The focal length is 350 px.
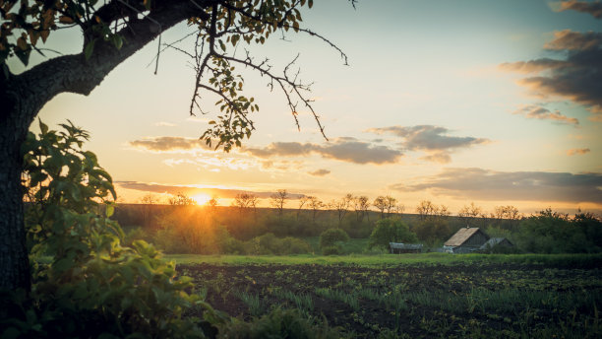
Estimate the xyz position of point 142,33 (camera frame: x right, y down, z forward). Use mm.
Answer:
(-1660, -1423, 3619)

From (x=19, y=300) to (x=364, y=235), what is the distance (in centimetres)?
8012

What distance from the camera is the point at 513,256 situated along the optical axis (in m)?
27.8

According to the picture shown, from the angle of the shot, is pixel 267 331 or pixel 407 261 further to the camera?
pixel 407 261

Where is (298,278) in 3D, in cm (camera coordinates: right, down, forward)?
(-9, 407, 1298)

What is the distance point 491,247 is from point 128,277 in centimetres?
4454

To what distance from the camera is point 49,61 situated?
10.3 ft

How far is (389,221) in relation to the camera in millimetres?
56719

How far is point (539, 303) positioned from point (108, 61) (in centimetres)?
1052

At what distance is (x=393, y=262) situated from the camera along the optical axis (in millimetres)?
24891

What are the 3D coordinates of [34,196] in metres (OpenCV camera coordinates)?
(-2.24, 0.23, 2.92)

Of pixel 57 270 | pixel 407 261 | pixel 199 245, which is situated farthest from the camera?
pixel 199 245

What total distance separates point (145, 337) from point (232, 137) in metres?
3.70

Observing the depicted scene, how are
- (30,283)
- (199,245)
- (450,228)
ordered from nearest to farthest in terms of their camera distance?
(30,283) < (199,245) < (450,228)

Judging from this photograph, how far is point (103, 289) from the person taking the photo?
7.57ft

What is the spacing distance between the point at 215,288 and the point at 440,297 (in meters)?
6.21

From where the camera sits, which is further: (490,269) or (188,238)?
(188,238)

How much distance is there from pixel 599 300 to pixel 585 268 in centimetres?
1709

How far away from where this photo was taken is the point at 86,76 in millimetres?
3230

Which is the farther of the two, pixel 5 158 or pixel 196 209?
pixel 196 209

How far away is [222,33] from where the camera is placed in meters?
4.41

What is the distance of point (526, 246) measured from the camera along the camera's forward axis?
125 feet

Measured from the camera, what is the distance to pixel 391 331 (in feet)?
20.6
